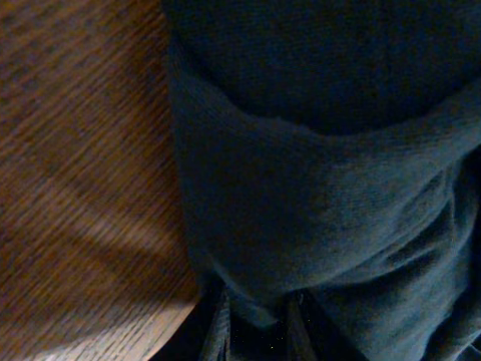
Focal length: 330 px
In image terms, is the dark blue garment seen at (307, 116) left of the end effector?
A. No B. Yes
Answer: A. No
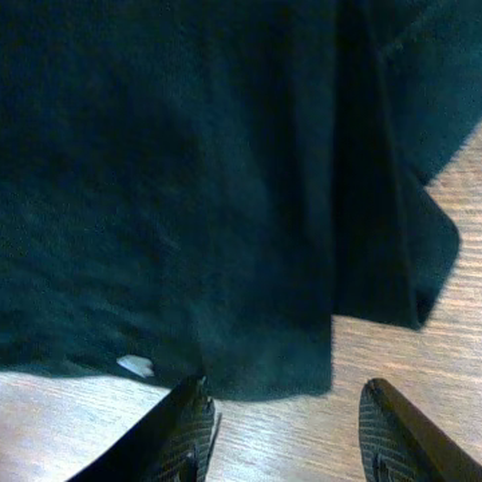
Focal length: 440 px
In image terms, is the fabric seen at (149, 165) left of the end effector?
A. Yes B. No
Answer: A. Yes
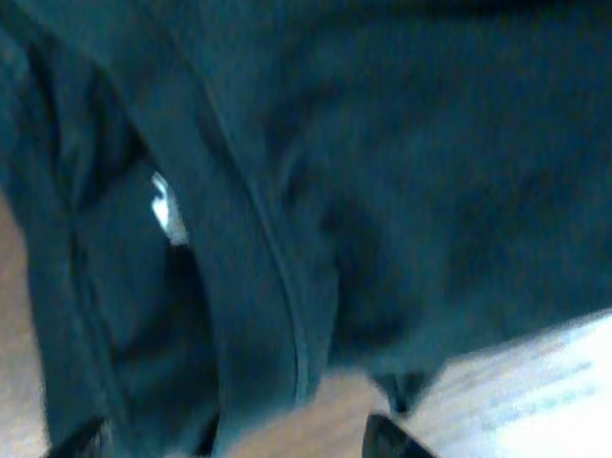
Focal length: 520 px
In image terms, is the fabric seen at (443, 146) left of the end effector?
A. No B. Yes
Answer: A. No
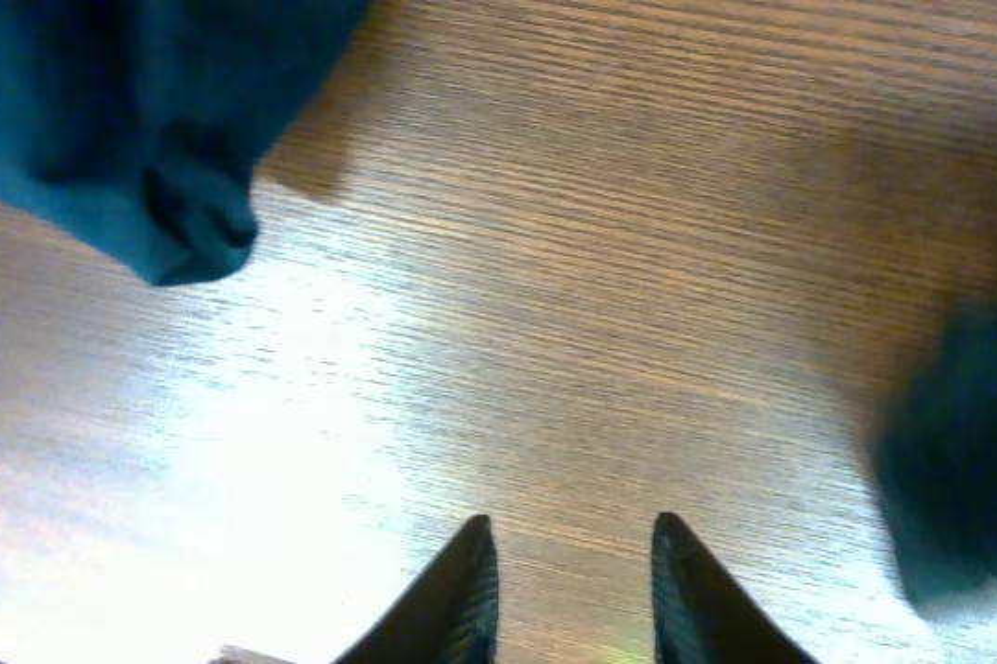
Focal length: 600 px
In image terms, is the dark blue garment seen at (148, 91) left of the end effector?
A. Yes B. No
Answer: A. Yes
